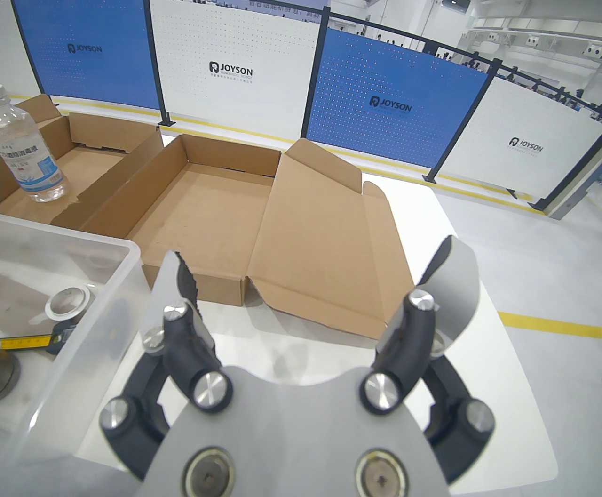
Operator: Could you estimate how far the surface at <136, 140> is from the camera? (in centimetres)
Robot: 46.6
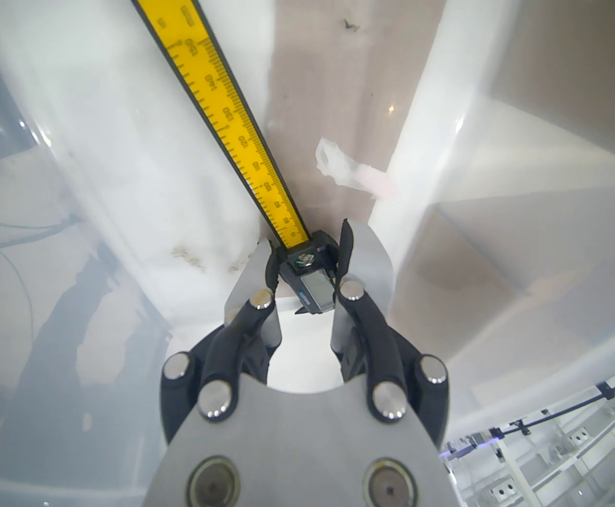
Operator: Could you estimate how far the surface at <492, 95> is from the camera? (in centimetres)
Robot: 8.9
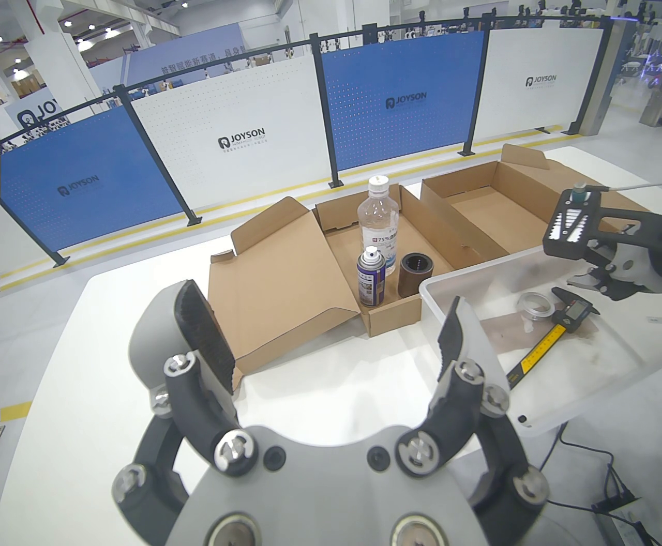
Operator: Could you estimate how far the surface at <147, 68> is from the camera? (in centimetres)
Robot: 212.3
